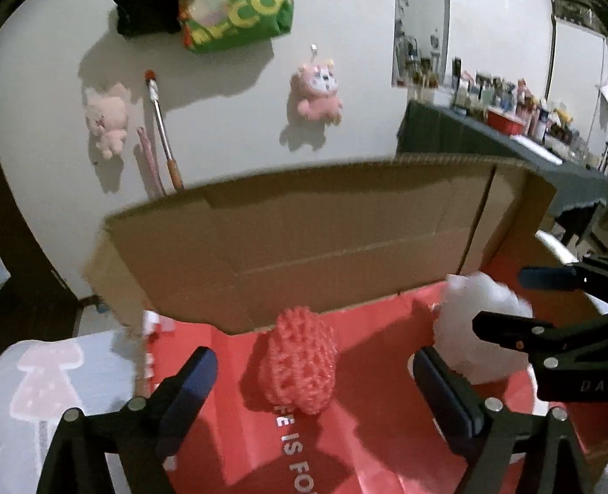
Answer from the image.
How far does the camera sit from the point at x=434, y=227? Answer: The camera is 197mm from the point at x=434, y=227.
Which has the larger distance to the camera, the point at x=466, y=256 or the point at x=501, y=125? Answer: Looks like the point at x=501, y=125.
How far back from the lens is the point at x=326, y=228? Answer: 173mm or so.
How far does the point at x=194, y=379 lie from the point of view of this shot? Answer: 85mm from the camera.
